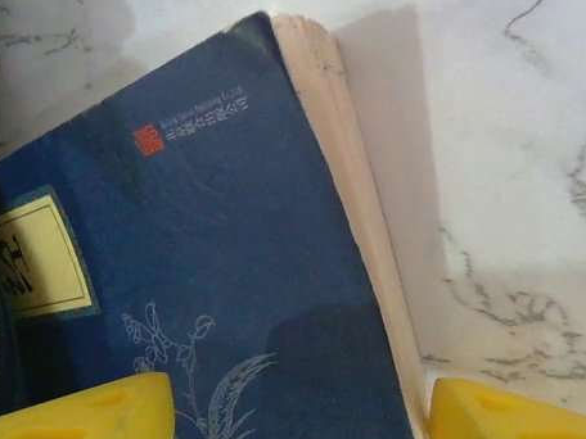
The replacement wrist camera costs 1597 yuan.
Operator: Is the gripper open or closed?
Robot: It is open.
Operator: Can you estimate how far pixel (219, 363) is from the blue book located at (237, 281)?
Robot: around 2.1 cm
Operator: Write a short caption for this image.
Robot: Blue book on a marbled surface
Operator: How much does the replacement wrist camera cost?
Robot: 1597 yuan
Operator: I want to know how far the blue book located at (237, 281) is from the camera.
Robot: around 10.4 cm
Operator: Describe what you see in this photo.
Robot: A dark blue paperback book with a pale plant drawing and a small red seal on its cover lies on a white marbled surface with grey veins. Part of a yellow label with dark writing shows at the left. Two yellow gripper fingers reach in from the bottom corners.
